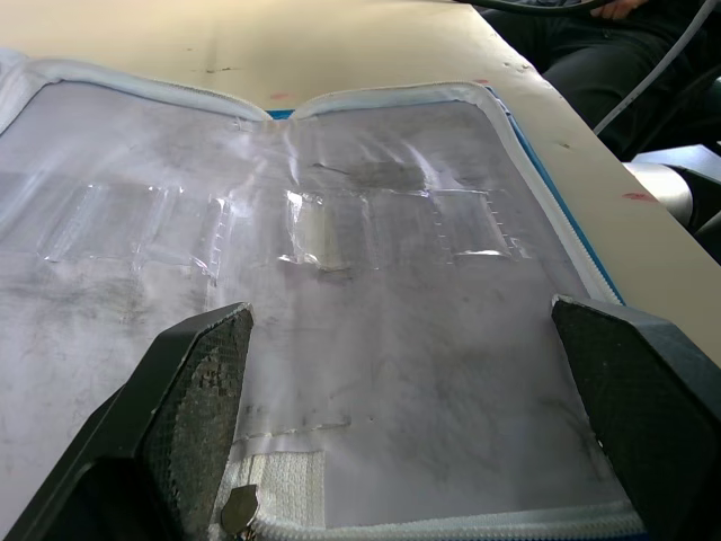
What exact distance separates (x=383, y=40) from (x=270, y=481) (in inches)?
9.94

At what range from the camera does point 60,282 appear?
108 mm

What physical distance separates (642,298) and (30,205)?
16.6 cm

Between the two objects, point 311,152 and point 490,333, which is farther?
point 311,152

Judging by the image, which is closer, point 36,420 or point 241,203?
point 36,420

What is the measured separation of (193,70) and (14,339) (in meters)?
0.196

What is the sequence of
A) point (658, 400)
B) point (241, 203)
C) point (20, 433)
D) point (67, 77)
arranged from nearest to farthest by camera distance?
point (658, 400) < point (20, 433) < point (241, 203) < point (67, 77)

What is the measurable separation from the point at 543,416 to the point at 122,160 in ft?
0.462

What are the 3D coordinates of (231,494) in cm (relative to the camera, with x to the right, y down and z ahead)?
(-2.4, 4.1, 8.0)

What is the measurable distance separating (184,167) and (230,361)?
0.265ft

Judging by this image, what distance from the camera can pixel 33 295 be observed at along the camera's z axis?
0.343 ft

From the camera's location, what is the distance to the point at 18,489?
77 millimetres

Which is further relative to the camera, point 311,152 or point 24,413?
point 311,152

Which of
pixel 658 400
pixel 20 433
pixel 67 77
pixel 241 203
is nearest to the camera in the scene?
pixel 658 400

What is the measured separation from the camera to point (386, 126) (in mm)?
155

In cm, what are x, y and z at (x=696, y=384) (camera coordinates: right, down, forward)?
(4.6, 1.6, 6.1)

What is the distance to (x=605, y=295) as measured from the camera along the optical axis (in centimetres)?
10.6

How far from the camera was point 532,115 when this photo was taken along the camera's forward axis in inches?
6.88

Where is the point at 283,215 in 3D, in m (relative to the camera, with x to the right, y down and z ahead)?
(-0.023, -0.015, 0.128)

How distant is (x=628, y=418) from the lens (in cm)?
7.3

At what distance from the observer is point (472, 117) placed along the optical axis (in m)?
0.160

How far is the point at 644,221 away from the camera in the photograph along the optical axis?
128mm
